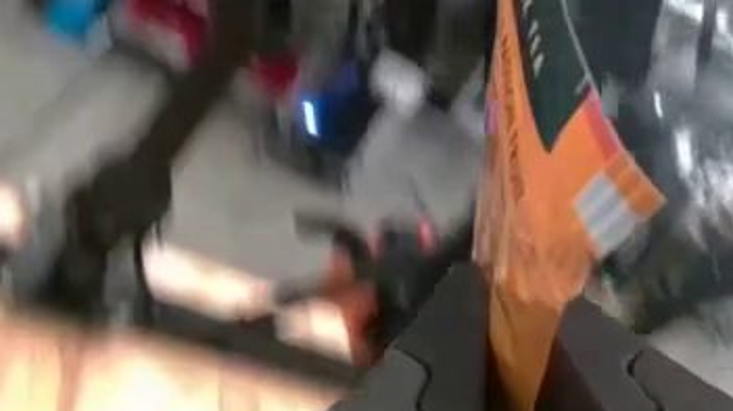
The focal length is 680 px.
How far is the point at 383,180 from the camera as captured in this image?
15.471 feet

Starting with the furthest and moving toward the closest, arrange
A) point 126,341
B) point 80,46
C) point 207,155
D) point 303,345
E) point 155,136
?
1. point 80,46
2. point 207,155
3. point 303,345
4. point 126,341
5. point 155,136

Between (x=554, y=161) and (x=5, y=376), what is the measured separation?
63.4cm

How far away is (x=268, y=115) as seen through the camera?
179.77 inches

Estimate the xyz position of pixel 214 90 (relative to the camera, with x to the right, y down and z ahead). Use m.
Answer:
(-0.129, -0.099, 0.594)

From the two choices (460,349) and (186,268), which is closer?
(460,349)

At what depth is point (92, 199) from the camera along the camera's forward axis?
666mm

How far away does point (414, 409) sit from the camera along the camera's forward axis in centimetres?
6.2

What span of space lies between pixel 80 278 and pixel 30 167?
225.2 cm

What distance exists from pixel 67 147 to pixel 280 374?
2.578 m

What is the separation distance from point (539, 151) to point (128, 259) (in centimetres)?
70.7

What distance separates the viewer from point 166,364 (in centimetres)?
71.9

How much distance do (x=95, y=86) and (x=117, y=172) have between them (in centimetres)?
349.2

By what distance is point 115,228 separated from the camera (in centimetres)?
68.4

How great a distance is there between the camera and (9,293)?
0.676m

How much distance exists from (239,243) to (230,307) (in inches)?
90.33

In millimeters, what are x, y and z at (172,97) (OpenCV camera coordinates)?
(-166, -95, 605)

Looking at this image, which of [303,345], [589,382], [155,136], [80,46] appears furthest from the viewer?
[80,46]

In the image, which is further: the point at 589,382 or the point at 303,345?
the point at 303,345

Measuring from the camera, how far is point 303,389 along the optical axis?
804mm

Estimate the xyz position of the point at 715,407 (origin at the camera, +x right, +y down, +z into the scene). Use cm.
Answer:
(3.2, 1.9, 6.0)

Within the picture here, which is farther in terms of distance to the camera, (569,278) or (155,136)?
(155,136)

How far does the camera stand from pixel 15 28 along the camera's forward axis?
12.922 feet
